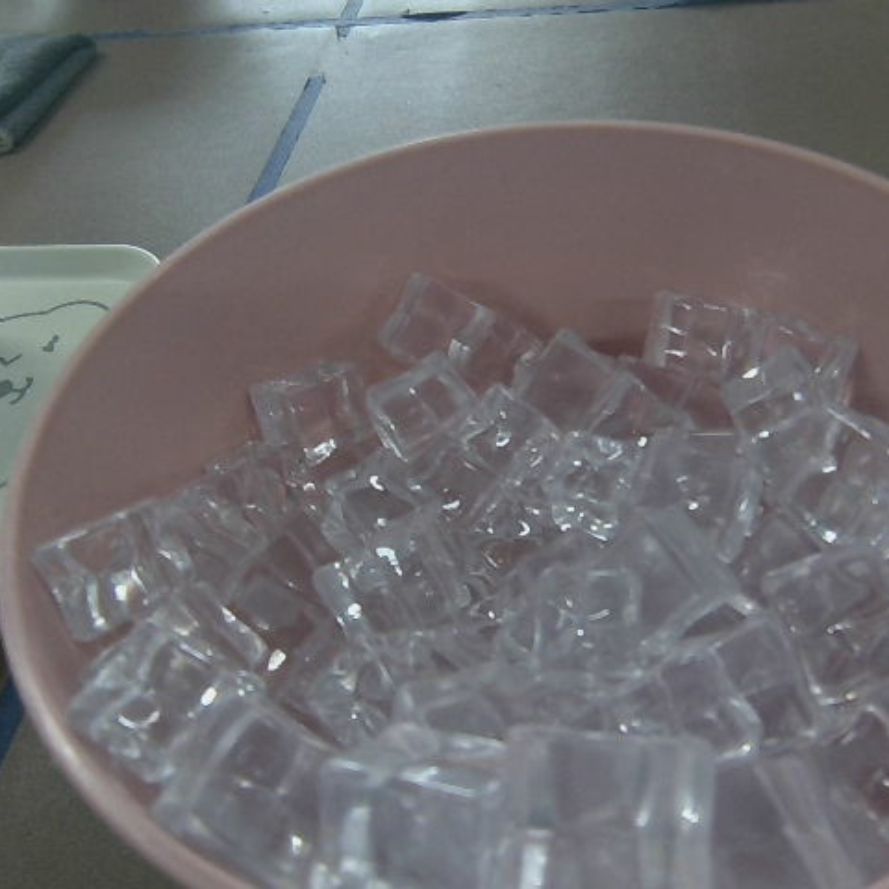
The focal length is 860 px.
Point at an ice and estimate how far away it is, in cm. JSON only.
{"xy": [610, 810], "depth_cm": 11.3}
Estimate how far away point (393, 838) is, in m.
0.114
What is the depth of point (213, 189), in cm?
41.3
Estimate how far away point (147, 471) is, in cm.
19.5
